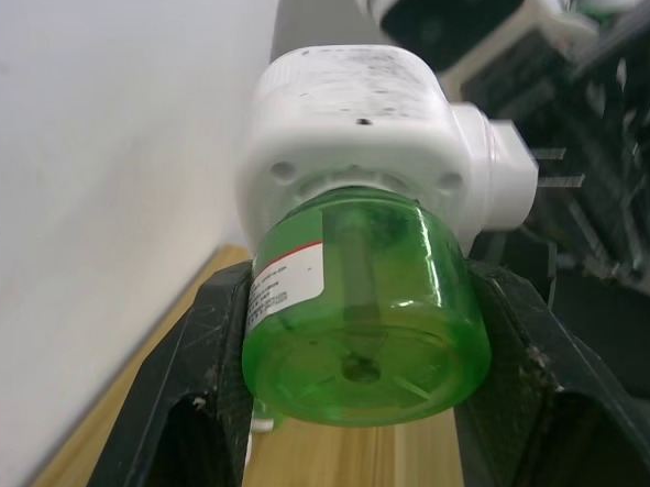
Euclidean the translucent green liquid bottle located at (367, 313)–the point at (518, 108) (cm)	11
sensor-to-point at (486, 332) distance (cm)	7
the translucent green liquid bottle located at (367, 313) distance from lens (cm)	6
viewer distance to the point at (307, 383) (cm)	7
front-most of the point at (518, 108), the point at (421, 221)	point at (421, 221)
